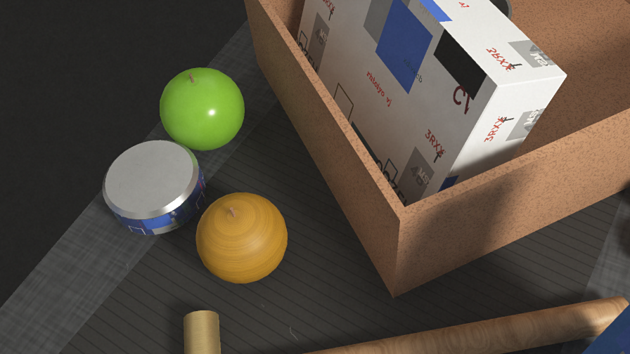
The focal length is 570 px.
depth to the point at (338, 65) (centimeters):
50.2
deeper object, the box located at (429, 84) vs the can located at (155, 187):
can
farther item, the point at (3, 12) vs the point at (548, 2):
point at (3, 12)
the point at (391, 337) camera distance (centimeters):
41.2
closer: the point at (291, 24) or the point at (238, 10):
point at (291, 24)
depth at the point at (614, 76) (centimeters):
56.0
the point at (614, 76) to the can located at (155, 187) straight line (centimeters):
45.1
